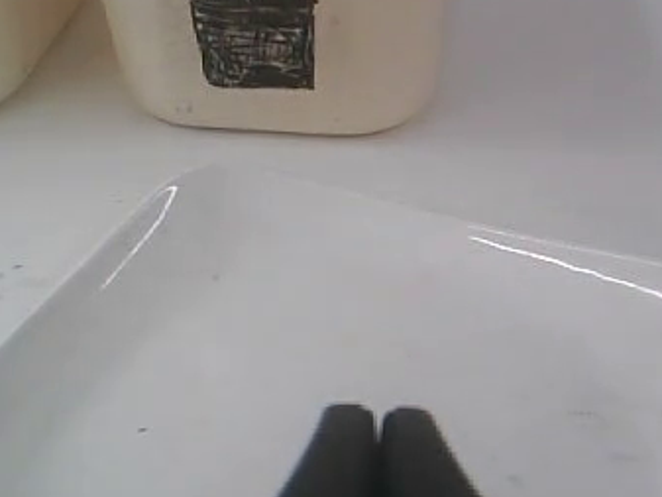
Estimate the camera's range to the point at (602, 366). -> 344 millimeters.
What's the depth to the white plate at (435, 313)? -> 370 millimeters.
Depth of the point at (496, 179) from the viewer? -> 443 millimeters.
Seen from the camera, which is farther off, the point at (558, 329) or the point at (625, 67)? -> The point at (625, 67).
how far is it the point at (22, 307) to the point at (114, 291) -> 35 millimeters.
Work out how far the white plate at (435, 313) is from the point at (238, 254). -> 87 millimeters.
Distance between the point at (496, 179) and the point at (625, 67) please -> 138 millimeters.
